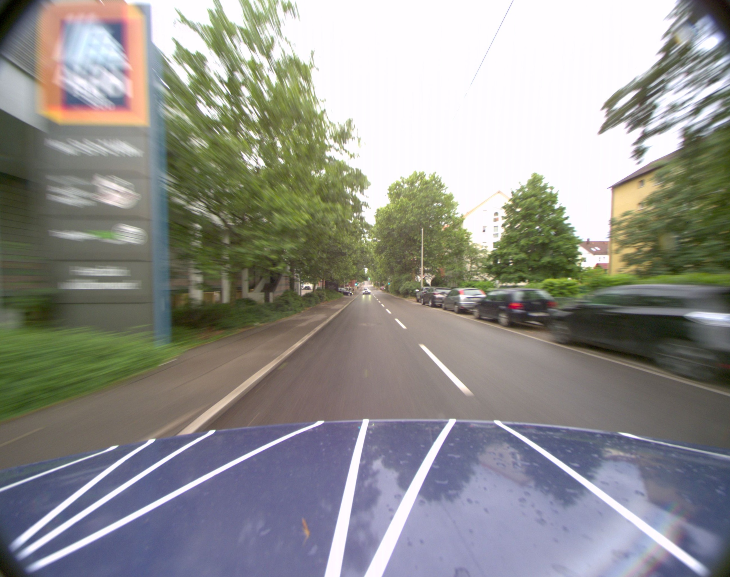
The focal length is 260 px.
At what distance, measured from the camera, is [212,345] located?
711 cm

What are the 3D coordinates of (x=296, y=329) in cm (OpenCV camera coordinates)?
(-277, 149, 1009)

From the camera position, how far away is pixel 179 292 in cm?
707

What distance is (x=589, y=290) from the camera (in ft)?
46.0

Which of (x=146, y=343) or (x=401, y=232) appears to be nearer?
(x=146, y=343)

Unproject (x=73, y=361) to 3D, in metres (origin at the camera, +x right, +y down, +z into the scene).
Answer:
(-4.37, 1.04, 3.82)

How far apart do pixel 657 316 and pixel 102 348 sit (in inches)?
380

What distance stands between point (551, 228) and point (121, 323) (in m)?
30.1

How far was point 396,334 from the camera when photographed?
9.20 meters

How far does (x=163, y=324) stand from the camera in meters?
5.85

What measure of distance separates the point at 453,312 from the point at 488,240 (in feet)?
108

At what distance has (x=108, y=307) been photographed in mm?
5463

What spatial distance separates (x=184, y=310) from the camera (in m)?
8.93

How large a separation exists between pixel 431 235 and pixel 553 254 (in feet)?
48.4

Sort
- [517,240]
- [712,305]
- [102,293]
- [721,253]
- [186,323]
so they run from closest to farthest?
[712,305]
[102,293]
[186,323]
[721,253]
[517,240]

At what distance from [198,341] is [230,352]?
189 centimetres

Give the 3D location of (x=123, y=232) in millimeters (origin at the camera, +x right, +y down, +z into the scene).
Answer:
(-5155, -1255, 5434)

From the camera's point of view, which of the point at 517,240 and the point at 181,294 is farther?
the point at 517,240

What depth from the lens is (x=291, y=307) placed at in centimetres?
1476

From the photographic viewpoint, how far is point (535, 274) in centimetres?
2692

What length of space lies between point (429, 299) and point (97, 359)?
18.4 m

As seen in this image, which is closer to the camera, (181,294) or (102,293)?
(102,293)

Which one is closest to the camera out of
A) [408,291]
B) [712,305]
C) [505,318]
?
[712,305]
